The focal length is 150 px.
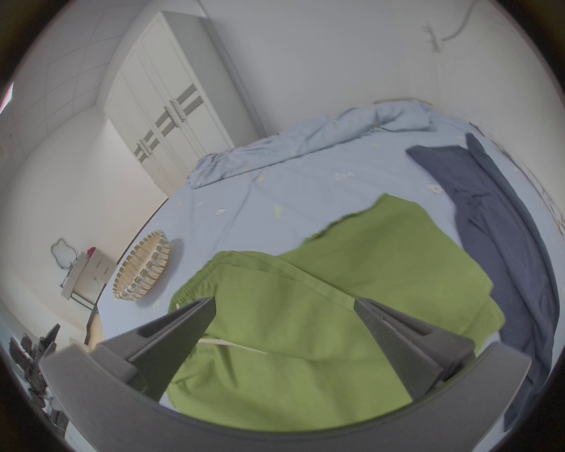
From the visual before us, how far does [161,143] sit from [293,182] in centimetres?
172.1

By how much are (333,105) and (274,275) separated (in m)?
1.55

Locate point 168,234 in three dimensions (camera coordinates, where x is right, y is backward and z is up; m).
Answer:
(-0.489, -0.565, -0.034)

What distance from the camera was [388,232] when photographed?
21.3cm

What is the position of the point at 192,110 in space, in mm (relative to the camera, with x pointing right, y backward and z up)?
(-735, -956, 948)

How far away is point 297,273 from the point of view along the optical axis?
20.4cm

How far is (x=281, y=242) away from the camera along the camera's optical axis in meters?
0.30

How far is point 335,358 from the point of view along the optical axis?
134 millimetres

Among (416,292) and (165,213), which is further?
(165,213)

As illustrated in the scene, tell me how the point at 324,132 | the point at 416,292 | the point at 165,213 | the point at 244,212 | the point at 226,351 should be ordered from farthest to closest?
the point at 165,213 → the point at 324,132 → the point at 244,212 → the point at 226,351 → the point at 416,292

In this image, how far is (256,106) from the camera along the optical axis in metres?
1.28

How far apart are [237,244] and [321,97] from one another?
1.48 metres

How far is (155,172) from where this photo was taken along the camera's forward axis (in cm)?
160.2

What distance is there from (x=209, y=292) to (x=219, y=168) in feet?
2.40

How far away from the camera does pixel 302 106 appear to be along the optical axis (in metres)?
1.20

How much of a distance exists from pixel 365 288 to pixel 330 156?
1.460ft

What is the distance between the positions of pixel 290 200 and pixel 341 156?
0.25 m

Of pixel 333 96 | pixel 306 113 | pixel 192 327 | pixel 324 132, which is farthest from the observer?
pixel 306 113

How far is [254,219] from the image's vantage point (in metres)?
0.39

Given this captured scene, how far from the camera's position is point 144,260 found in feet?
1.53

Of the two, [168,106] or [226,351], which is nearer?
[226,351]

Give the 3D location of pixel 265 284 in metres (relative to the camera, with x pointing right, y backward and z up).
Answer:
(-0.023, -0.208, -0.082)

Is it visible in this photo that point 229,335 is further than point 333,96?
No
